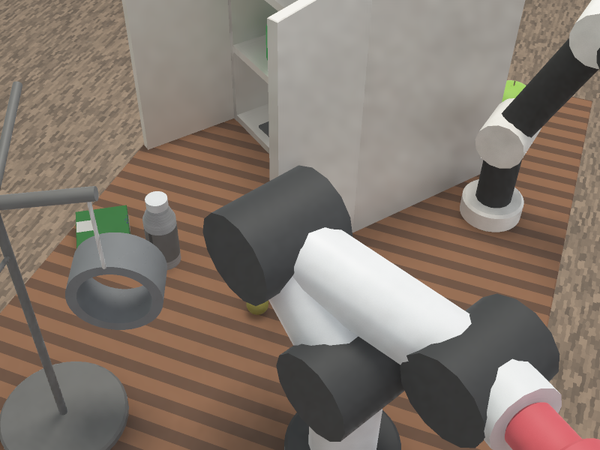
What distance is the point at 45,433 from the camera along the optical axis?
92.2 centimetres

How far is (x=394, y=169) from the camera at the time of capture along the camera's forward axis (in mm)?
1151

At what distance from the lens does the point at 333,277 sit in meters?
0.74

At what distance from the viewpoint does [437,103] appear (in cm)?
111.3

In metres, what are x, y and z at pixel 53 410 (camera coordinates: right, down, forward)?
(-0.294, 0.221, 0.944)

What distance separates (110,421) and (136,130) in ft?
6.13

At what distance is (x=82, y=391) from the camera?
0.96 m

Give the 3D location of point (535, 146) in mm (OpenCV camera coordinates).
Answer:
(399, -133, 1345)

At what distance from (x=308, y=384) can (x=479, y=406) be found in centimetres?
16.6

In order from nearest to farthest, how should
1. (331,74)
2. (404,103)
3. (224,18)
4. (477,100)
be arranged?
(331,74)
(404,103)
(477,100)
(224,18)

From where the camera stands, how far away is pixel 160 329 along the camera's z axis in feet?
3.45

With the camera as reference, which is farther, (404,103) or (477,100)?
(477,100)

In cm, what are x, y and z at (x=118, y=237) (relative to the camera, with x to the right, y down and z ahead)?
(-18.3, 1.3, 80.0)

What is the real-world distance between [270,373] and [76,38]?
2446 millimetres

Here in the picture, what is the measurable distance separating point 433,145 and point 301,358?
52.5cm

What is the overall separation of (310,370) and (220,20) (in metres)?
0.69

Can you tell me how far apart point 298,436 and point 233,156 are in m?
0.56

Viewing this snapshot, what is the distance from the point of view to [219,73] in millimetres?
1307

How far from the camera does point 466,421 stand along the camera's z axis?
0.70 m

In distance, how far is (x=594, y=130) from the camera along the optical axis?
8.942ft

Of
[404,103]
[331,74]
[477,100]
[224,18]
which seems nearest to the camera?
[331,74]

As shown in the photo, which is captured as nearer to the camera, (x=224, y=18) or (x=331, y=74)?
(x=331, y=74)
